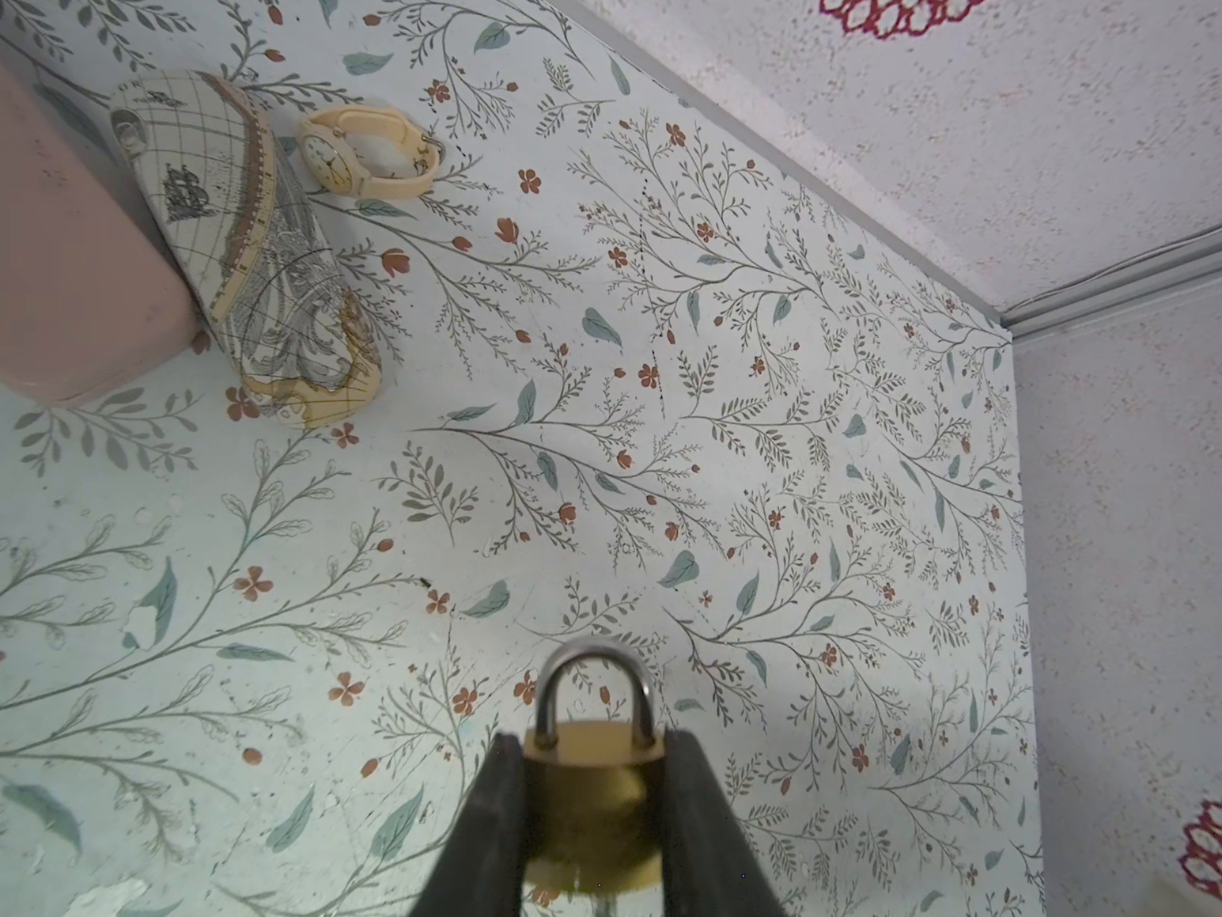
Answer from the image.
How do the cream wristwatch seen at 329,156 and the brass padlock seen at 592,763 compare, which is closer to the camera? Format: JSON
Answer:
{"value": "brass padlock"}
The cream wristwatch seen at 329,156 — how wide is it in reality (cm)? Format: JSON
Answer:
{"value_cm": 5.0}
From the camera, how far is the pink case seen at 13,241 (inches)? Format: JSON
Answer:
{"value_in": 7.8}
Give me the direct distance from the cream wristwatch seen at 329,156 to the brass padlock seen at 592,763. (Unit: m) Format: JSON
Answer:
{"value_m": 0.299}
